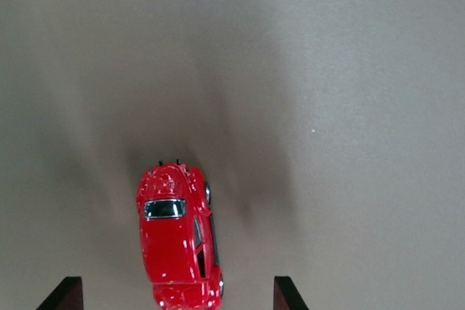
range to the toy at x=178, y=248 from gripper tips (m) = 0.017
